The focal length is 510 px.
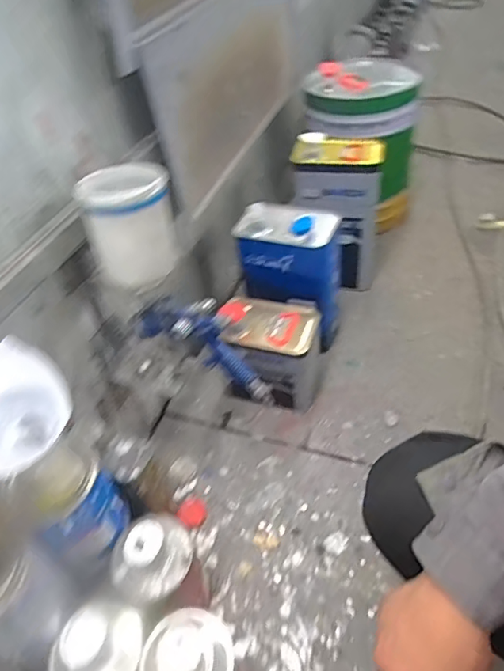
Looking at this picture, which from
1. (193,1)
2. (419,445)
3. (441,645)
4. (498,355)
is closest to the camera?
(441,645)

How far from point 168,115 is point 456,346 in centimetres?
68.8

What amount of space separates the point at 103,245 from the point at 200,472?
458 millimetres

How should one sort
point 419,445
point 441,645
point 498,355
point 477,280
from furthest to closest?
1. point 477,280
2. point 498,355
3. point 419,445
4. point 441,645

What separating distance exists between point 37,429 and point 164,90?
0.491 metres

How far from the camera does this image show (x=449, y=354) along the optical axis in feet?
3.294

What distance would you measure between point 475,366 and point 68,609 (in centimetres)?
79.6

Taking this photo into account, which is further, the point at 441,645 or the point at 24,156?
the point at 24,156

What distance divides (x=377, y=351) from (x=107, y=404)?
544mm

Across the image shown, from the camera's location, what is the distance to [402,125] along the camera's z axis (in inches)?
49.13

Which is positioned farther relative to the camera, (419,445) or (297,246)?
(297,246)

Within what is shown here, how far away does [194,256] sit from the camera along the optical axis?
41.42 inches

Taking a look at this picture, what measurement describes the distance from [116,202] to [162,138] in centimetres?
21.8

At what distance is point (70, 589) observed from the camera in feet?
1.945

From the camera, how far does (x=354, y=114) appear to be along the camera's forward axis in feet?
3.952

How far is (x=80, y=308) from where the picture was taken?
2.287 ft

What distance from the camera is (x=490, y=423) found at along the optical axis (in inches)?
34.98

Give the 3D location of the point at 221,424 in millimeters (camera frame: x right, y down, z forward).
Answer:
(-56, 164, 944)

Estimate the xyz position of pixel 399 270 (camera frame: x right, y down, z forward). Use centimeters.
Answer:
(34.3, -15.2, 118.9)

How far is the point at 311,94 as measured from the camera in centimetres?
118.5

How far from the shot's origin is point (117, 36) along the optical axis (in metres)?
0.619

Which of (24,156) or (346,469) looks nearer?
(24,156)

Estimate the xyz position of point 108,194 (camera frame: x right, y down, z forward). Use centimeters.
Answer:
(-15.4, -15.2, 55.0)
